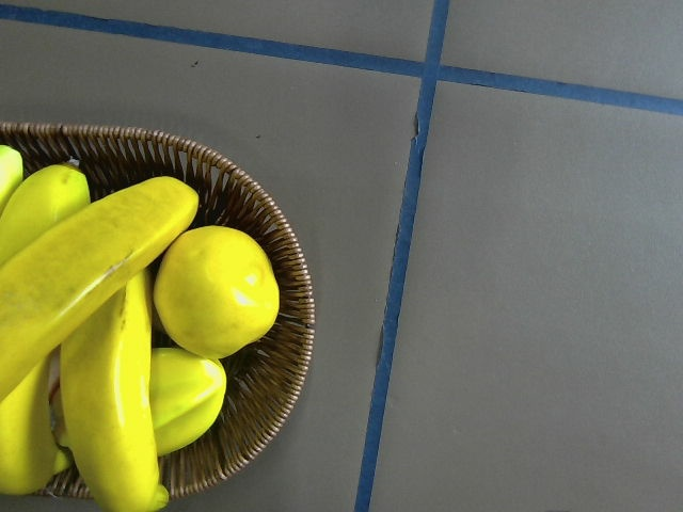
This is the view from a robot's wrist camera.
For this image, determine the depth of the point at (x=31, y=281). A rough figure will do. about 21 centimetres
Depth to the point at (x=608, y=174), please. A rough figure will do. about 34 centimetres
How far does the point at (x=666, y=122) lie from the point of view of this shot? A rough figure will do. about 33 centimetres
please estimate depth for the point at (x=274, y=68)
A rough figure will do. about 34 centimetres
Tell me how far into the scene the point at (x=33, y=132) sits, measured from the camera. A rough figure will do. about 29 centimetres
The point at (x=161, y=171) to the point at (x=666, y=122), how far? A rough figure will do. about 34 centimetres
